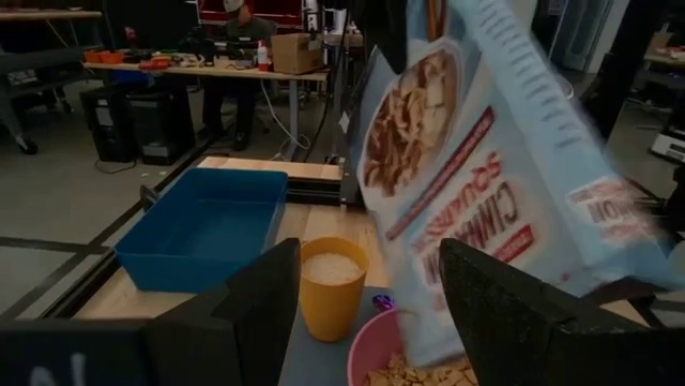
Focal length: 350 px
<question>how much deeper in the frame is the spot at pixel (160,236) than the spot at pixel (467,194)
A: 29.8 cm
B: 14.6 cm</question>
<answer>A</answer>
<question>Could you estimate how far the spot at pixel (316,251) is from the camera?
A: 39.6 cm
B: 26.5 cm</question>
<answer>A</answer>
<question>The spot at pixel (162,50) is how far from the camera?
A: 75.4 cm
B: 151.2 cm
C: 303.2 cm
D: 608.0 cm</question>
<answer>C</answer>
